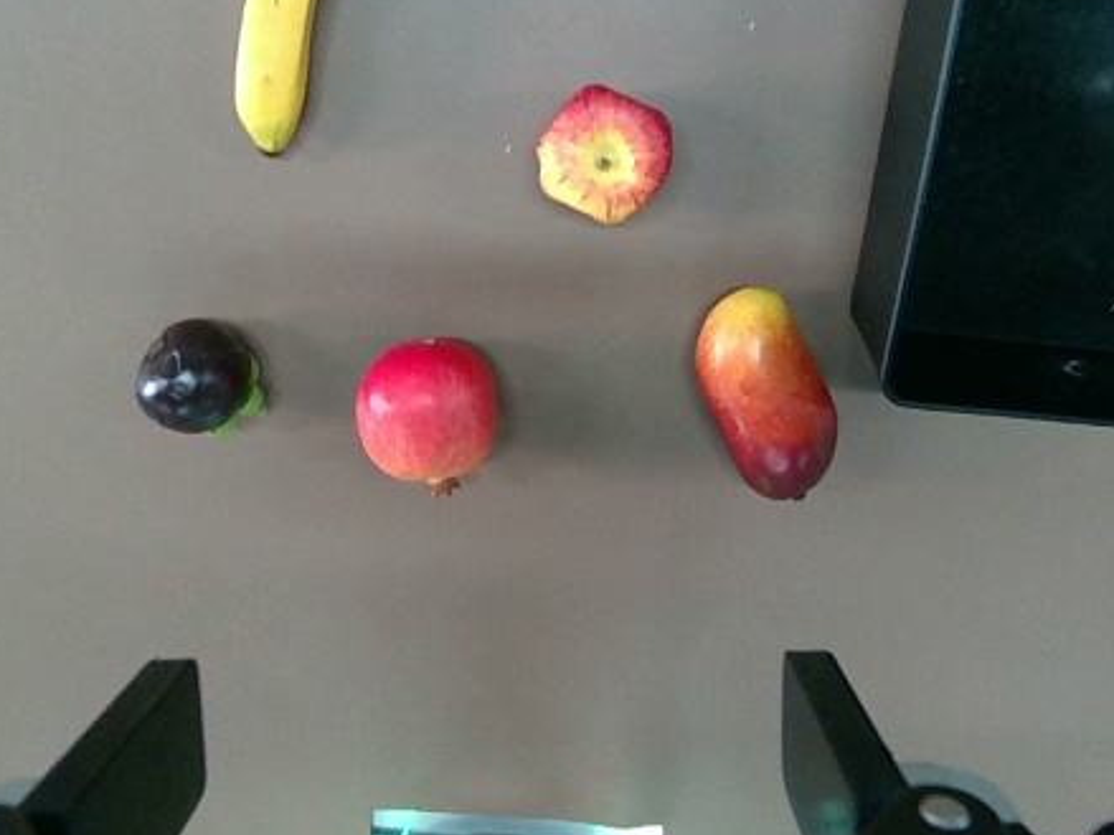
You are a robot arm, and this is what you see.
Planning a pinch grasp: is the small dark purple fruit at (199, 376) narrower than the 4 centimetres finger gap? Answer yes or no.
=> No
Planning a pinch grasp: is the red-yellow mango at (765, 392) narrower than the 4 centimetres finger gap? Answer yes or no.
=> No
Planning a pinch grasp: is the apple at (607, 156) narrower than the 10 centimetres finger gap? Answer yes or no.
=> Yes
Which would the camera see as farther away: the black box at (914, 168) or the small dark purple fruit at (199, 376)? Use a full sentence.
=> Of the black box at (914, 168) and the small dark purple fruit at (199, 376), the more distant from the viewpoint is the small dark purple fruit.
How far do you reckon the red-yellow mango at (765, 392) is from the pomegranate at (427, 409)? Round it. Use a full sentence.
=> The Euclidean distance from the red-yellow mango at (765, 392) to the pomegranate at (427, 409) measures 18 centimetres.
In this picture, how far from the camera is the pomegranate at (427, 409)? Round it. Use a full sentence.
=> Along the camera's viewing axis, the pomegranate at (427, 409) is 51 centimetres out.
